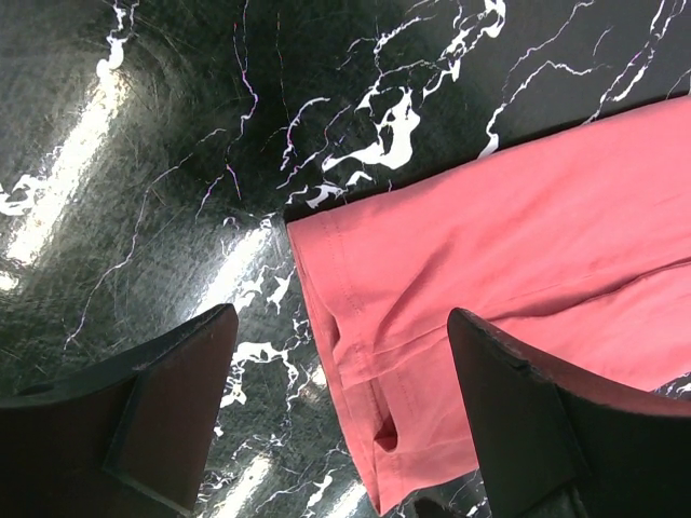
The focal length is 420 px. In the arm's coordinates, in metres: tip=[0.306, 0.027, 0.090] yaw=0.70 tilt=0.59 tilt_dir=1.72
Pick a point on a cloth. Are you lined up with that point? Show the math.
Cloth: at (555, 236)
Spot straight below the gripper: (299, 257)
Error right in the image ≈ 0.169 m
Error up in the image ≈ -0.008 m (as if seen from straight overhead; perspective puts the point's pixel above the landing spot)
Image right, in the arm's axes = (cos(yaw), sin(yaw)) = (cos(0.70), sin(0.70)) = (0.765, 0.644)
Image up, in the arm's axes = (-sin(yaw), cos(yaw)) = (-0.644, 0.765)
Move = error right · image right + error up · image up = 0.169 · (0.765, 0.644) + (-0.008) · (-0.644, 0.765) = (0.134, 0.103) m
Target = tip + move = (0.306, 0.027) + (0.134, 0.103) = (0.440, 0.130) m
Length of the move = √(0.134² + 0.103²) = 0.169 m
Lined up (within 0.02 m)? 0.169 ≥ 0.02, so no
